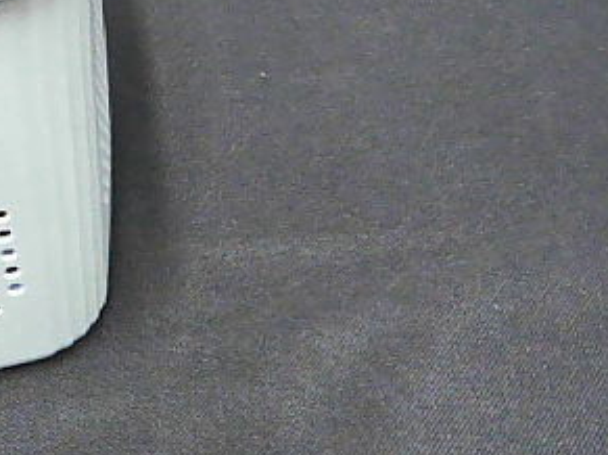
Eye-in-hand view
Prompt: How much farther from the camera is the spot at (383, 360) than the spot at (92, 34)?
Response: ~0.09 m

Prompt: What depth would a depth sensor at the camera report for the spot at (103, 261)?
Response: ~0.43 m

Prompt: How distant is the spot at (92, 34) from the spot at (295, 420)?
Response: ~0.18 m

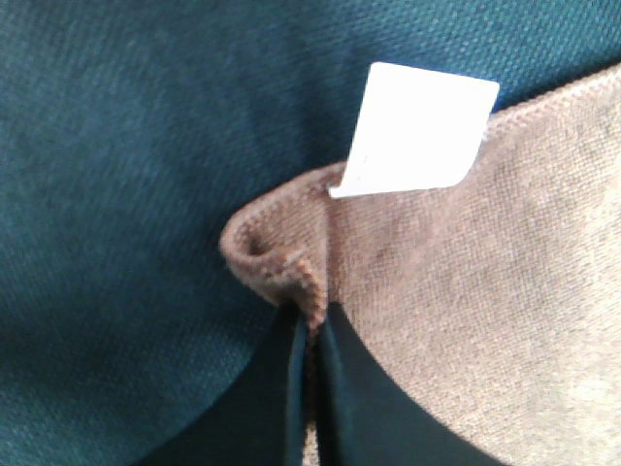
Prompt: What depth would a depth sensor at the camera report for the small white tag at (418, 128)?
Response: ~0.11 m

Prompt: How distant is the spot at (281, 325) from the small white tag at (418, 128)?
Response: ~0.06 m

